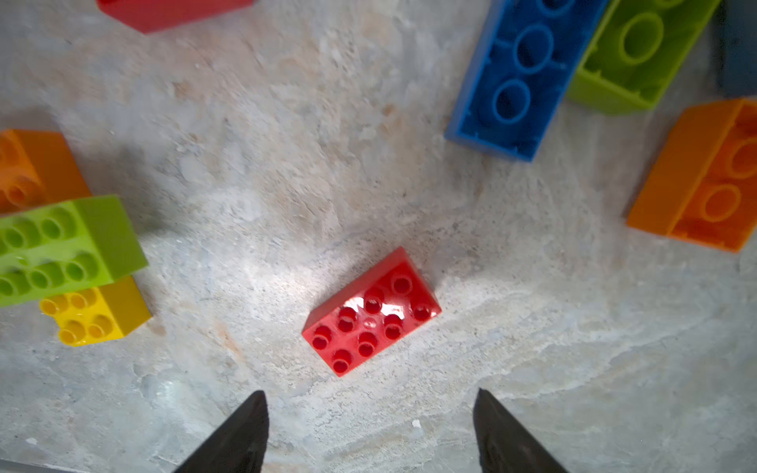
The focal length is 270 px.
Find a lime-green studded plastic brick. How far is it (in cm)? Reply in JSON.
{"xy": [69, 245], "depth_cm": 10.4}
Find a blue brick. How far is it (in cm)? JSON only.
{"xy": [534, 40], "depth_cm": 9.4}
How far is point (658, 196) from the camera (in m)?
0.112
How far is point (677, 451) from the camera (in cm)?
16.9
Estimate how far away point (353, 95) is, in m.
0.116
